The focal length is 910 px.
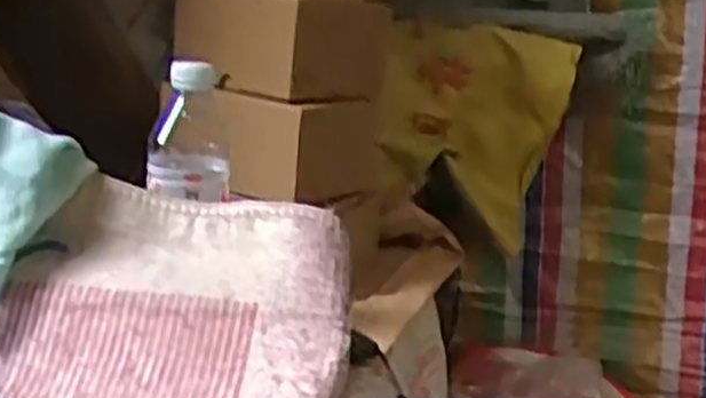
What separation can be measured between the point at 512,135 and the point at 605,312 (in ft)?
1.168

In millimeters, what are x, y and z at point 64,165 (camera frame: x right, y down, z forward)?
(-181, -21, 581)

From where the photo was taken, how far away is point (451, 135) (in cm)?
109.8

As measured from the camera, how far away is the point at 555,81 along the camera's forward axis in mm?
1166

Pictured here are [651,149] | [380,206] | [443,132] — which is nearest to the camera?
[380,206]

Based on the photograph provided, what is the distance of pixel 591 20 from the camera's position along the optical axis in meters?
1.196

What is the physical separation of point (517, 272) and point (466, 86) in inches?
13.53

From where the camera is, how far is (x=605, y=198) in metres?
1.333

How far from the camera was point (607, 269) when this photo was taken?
1.353 m

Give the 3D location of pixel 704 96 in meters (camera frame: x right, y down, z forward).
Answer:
(0.496, -0.145, 1.266)

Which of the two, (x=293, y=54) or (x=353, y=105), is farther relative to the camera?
(x=353, y=105)

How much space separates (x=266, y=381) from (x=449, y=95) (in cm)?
69.1

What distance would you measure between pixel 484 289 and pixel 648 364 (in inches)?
10.54

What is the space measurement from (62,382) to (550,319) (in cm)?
97.3

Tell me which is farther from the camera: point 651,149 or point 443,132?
point 651,149

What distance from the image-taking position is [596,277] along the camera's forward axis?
4.467 ft

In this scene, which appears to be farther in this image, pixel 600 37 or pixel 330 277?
pixel 600 37

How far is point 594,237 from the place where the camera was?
135.9 cm

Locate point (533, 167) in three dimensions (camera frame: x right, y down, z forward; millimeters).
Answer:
(252, -44, 1258)

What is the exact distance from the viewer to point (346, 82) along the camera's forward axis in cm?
92.6

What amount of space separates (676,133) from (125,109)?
0.752m

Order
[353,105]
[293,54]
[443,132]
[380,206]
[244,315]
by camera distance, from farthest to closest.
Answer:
[443,132] → [380,206] → [353,105] → [293,54] → [244,315]

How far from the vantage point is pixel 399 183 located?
1036 millimetres
